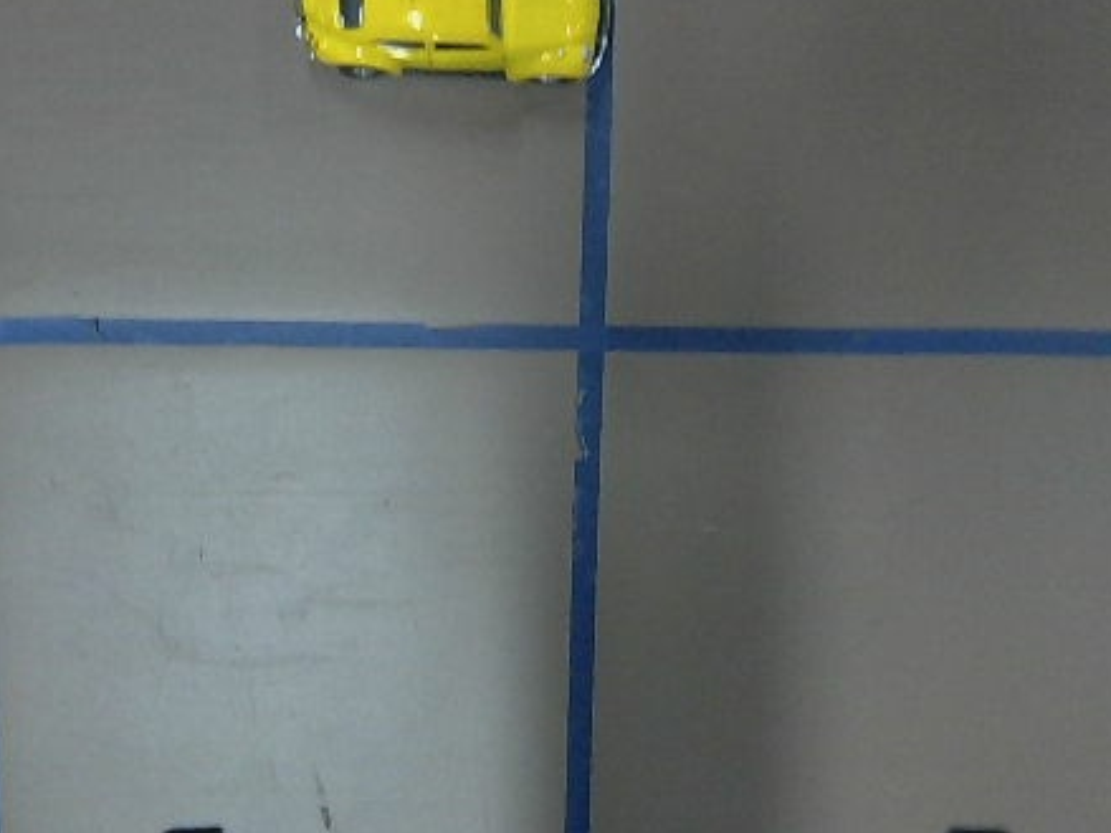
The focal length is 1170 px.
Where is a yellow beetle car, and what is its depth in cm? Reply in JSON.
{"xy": [391, 3], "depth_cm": 40.4}
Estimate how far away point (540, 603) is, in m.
0.470
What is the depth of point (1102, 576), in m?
0.469
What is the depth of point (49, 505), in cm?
46.3
